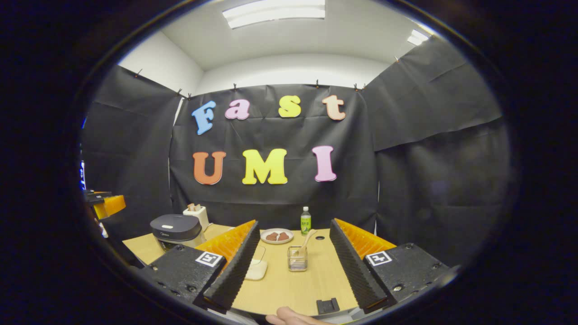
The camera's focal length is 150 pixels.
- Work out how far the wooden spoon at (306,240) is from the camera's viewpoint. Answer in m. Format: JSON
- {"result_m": 0.483}
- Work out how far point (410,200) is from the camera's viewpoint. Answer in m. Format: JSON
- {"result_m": 0.644}
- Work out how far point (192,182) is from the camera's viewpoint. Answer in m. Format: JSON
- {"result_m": 0.997}
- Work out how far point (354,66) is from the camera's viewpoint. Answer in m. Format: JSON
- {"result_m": 1.539}
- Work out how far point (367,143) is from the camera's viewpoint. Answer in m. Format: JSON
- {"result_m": 1.034}
